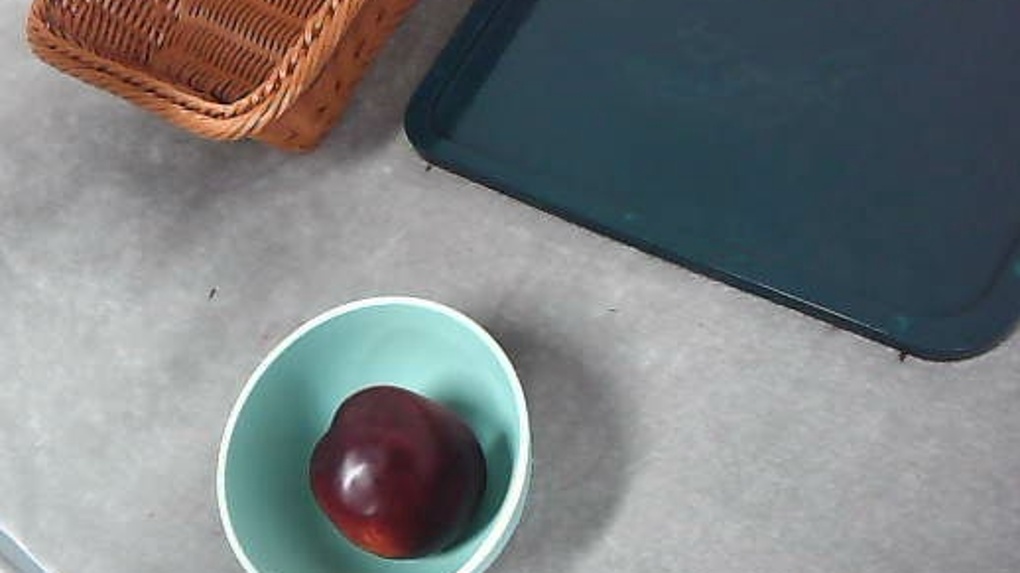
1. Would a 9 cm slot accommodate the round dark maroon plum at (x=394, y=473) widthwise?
Yes
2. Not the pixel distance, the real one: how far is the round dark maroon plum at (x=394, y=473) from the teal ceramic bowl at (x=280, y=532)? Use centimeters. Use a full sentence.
Between the round dark maroon plum at (x=394, y=473) and the teal ceramic bowl at (x=280, y=532), the distance is 6.1 cm.
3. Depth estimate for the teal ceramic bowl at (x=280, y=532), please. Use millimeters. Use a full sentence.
The range from the camera to the teal ceramic bowl at (x=280, y=532) is 335 mm.
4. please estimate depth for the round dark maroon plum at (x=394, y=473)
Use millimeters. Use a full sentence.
The round dark maroon plum at (x=394, y=473) lies at roughly 300 mm from the camera.
